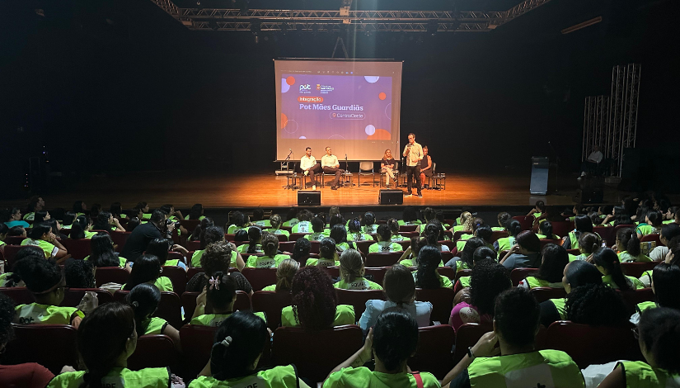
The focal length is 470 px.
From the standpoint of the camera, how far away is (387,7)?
11.4 m

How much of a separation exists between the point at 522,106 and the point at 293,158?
7.87m

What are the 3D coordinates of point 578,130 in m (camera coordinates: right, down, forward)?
(7.88, -2.09, 15.64)

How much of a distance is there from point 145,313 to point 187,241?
10.8ft

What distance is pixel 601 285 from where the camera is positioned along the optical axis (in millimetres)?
2279

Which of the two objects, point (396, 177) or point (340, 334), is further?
point (396, 177)

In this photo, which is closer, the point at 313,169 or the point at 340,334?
the point at 340,334

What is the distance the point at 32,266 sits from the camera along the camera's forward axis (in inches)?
97.8

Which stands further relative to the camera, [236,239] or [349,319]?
[236,239]

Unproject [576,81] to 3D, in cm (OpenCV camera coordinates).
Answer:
(716, -341, 1431)

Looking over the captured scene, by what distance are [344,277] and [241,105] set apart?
1247cm

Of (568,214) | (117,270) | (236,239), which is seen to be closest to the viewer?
(117,270)

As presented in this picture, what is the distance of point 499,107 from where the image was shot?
1538 cm

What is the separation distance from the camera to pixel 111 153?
14461 millimetres

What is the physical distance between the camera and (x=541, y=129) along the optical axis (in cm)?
1570

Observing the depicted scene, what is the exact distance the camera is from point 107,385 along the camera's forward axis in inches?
66.7

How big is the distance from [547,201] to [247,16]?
25.5 feet

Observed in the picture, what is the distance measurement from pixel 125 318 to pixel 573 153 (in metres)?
16.5

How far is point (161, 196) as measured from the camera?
10.1 m

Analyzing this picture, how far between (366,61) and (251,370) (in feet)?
38.1

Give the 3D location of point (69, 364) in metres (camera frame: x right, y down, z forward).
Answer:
(-1.36, 0.86, 2.38)

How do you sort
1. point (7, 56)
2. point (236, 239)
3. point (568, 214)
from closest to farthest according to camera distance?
point (236, 239) < point (568, 214) < point (7, 56)

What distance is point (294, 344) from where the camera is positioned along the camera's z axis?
7.54 ft
